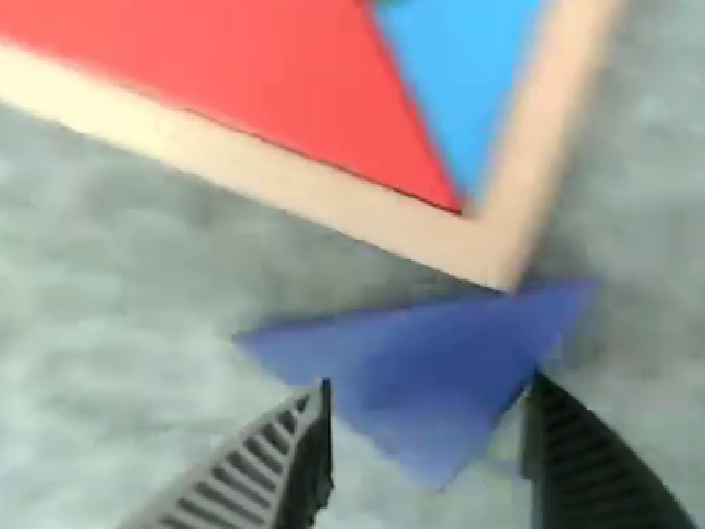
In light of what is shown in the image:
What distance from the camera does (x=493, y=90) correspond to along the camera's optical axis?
110mm

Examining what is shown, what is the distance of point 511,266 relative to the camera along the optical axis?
4.63 inches

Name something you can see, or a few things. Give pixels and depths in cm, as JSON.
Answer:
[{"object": "dark blue triangle", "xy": [427, 371], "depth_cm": 11.8}, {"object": "tray", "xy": [567, 80], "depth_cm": 10.7}]

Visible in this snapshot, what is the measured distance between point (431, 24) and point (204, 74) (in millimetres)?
37

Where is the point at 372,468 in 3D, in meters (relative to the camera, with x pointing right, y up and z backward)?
(0.004, -0.039, -0.135)

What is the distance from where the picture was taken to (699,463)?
124 mm

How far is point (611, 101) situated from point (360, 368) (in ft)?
0.195

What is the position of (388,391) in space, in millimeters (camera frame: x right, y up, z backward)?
(6, -21, -120)

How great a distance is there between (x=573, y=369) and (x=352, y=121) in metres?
0.057

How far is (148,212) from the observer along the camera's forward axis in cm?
13.0

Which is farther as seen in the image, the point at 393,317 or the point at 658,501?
the point at 393,317

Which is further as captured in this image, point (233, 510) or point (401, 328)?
point (401, 328)

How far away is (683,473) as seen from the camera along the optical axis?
4.92 inches

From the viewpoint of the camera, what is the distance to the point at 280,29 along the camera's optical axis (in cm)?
11.3

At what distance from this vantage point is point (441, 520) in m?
0.136

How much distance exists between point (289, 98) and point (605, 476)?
0.242 ft

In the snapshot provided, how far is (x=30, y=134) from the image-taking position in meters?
0.131

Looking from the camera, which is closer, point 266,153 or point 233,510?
point 233,510
